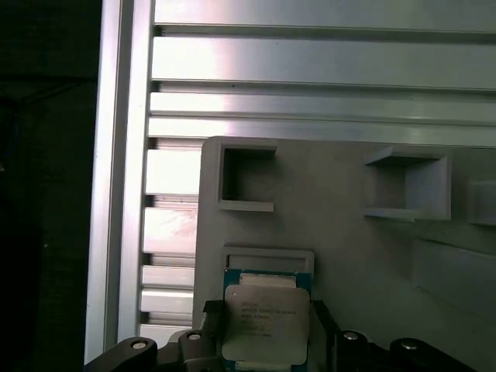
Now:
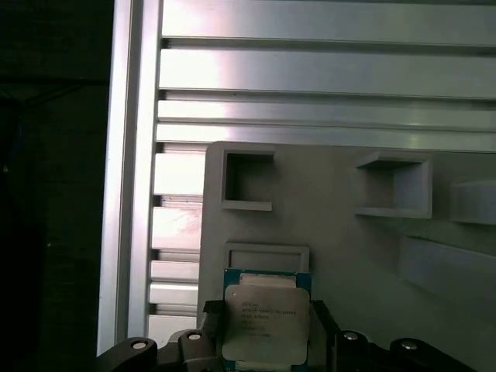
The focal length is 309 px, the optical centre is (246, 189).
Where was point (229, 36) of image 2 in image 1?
[227, 22]
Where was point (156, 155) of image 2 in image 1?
[148, 151]
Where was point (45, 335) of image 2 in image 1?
[41, 338]
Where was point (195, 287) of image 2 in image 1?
[190, 294]
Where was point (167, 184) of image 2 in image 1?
[160, 182]
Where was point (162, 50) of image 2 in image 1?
[155, 38]
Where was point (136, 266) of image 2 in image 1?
[126, 272]
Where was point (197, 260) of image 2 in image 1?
[192, 265]
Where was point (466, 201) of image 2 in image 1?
[486, 202]
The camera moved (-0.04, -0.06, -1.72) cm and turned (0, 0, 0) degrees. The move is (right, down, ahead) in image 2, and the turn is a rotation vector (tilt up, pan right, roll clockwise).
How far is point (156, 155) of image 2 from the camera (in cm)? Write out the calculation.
In image 1: (148, 151)
Lens distortion: small
Without the rotation = (148, 151) rotated by (0, 0, 0) degrees = (148, 151)
Shift in x = 148 - 156 = -8 px, too small to triangulate
Depth ≈ 23.0 cm
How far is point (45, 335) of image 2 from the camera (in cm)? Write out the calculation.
In image 1: (41, 338)
Lens distortion: small
Without the rotation = (41, 338) rotated by (0, 0, 0) degrees = (41, 338)
Shift in x = 41 - 45 = -4 px, too small to triangulate
Depth ≈ 105.6 cm
